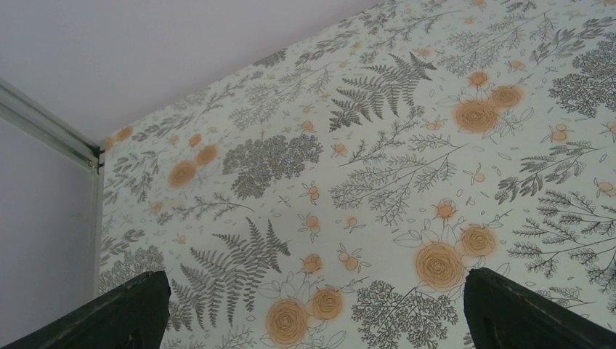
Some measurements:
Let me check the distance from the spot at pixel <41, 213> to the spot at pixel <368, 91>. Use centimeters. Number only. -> 44.5
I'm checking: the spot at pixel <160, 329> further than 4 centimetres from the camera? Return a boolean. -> True
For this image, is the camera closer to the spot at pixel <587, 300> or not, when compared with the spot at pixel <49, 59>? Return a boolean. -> True
